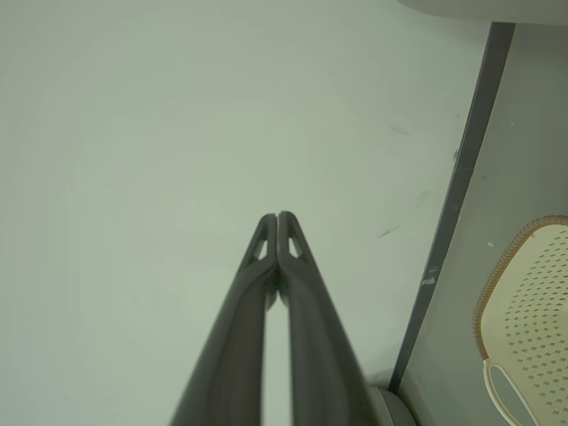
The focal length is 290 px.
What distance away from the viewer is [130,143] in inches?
18.72

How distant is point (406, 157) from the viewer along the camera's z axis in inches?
23.47

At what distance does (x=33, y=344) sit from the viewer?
23.90 inches

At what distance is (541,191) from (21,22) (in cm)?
82.6

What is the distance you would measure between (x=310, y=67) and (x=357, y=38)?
8.8 cm

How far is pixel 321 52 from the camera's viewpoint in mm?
491

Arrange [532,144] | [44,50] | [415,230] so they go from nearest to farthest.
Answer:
[44,50], [532,144], [415,230]

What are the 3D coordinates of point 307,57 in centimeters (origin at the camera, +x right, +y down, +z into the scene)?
(4.0, -25.9, 49.1)

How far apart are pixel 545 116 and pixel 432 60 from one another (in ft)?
0.652

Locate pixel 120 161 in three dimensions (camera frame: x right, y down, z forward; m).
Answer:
(-0.278, -0.089, 0.484)

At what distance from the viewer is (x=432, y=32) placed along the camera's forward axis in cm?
50.8

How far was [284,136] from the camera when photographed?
532 mm

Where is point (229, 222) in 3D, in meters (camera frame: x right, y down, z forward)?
(-0.106, 0.018, 0.575)

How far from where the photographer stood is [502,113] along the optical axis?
0.542 metres

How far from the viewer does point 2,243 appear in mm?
494

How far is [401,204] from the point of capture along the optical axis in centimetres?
63.9

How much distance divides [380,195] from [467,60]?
0.288m

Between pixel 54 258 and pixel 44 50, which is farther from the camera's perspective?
pixel 54 258

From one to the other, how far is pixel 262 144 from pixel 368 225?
29.3cm

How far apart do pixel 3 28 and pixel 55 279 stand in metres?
0.439

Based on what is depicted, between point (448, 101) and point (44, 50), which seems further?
point (448, 101)

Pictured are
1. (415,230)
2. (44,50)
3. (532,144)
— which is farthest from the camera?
(415,230)
